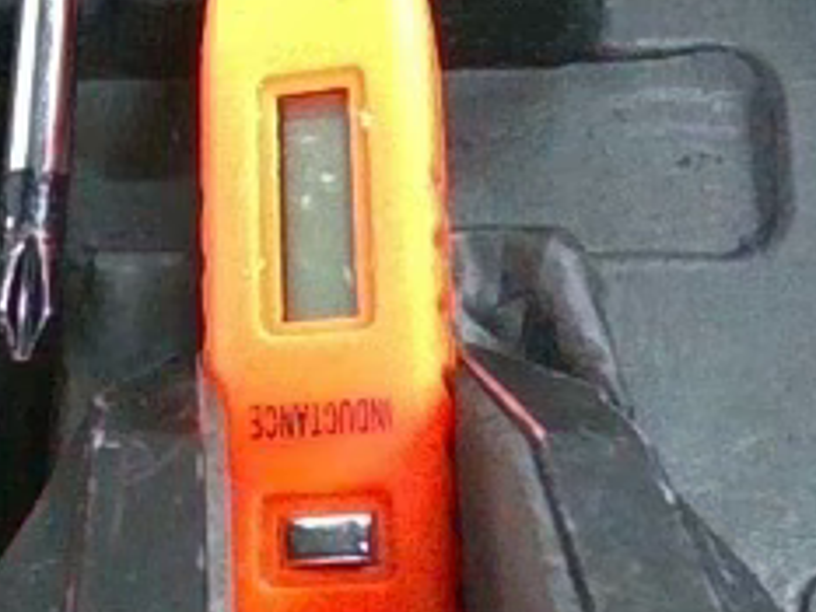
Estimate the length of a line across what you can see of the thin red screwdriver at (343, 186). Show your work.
Physical size: about 1.6 cm
Endpoints: (205, 195), (443, 181)
Size in pixels = sqrt((443 - 205)^2 + (195 - 181)^2) = 238 px
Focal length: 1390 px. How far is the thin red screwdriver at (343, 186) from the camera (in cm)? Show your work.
Depth = focal length * physical size / size in pixels = 1390 * 1.6 / 238 = 9.3 cm
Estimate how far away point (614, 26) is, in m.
0.120
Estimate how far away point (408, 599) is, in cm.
8.5
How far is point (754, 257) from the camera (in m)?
0.115
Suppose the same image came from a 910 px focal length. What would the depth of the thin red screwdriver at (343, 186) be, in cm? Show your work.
Depth = focal length * physical size / size in pixels = 910 * 1.6 / 238 = 6.1 cm
